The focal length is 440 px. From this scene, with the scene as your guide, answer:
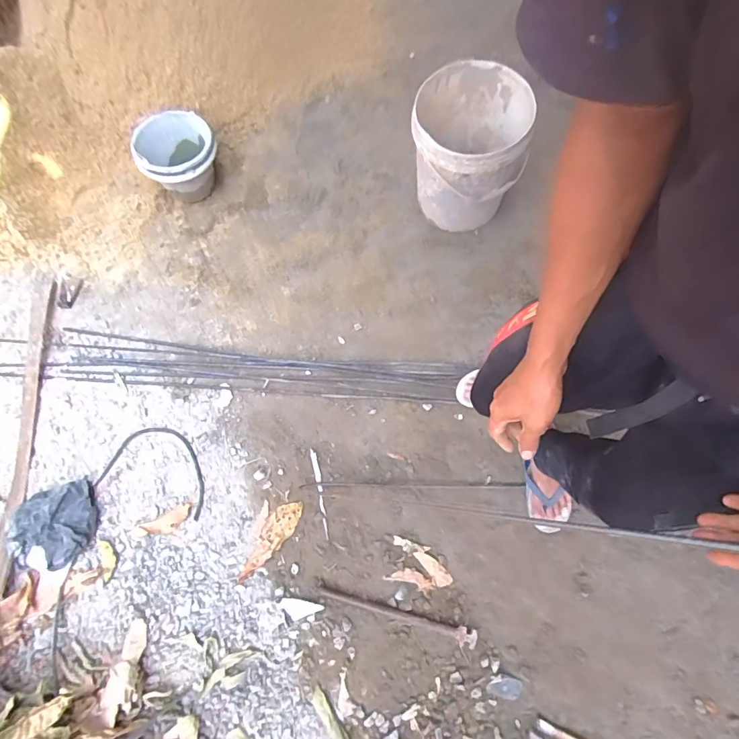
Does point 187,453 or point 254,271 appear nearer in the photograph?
point 187,453

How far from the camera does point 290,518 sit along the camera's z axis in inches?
47.88

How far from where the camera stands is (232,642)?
110.7 centimetres

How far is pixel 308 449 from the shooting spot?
1.286m

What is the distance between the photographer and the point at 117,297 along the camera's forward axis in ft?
4.953

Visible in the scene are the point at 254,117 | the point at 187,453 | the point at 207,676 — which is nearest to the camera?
the point at 207,676

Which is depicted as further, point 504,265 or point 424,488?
point 504,265

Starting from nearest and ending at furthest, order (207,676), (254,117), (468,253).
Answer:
(207,676), (468,253), (254,117)

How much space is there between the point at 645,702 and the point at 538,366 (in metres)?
1.072

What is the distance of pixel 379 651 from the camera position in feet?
3.603

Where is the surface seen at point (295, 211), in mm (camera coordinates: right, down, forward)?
(-267, -572, 1602)

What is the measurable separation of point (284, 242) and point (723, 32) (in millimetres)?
1489

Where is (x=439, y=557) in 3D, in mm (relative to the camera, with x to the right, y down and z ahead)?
(184, 496, 1167)

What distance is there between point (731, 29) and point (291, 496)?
4.023ft

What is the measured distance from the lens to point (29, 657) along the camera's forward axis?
3.659 ft

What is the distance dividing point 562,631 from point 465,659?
0.812 ft

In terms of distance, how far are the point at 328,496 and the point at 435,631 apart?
0.430 meters

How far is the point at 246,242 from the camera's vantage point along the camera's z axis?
1.551m

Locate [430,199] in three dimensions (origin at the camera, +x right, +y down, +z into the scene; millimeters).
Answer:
(193, -533, 1387)

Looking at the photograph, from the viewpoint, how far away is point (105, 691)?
104.8 centimetres

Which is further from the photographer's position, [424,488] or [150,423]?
[150,423]

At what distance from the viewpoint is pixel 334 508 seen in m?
1.218

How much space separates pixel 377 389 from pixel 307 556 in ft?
1.637
